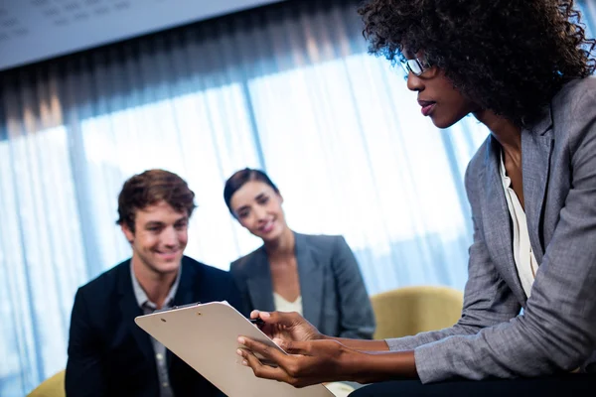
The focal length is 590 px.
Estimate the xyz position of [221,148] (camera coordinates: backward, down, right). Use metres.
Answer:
(-4.22, -0.36, -0.55)

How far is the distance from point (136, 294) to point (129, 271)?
109mm

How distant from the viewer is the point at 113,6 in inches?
144

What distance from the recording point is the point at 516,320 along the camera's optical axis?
1.06 meters

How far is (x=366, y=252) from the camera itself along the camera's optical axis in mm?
4062

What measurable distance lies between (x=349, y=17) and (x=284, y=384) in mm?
3563

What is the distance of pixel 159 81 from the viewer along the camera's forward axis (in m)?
4.30

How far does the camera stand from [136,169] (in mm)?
4238

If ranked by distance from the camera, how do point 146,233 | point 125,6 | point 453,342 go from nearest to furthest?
point 453,342
point 146,233
point 125,6

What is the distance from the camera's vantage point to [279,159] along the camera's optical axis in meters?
4.18

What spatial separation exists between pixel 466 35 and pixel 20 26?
335 cm

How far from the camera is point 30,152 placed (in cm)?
434

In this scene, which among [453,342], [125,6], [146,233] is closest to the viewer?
[453,342]

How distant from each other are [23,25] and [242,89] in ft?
4.85

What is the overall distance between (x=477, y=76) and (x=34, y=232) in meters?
3.85

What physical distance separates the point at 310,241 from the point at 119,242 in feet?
6.63

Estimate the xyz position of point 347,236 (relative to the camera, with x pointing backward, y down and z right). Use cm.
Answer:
(-408, 27, 34)

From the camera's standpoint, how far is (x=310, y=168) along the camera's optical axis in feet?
13.6

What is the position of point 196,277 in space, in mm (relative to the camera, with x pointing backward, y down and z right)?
(-2264, 305, -393)

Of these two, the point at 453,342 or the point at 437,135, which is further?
the point at 437,135

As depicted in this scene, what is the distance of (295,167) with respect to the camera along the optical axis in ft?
13.6

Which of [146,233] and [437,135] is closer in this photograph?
[146,233]

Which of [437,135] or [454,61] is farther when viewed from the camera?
[437,135]
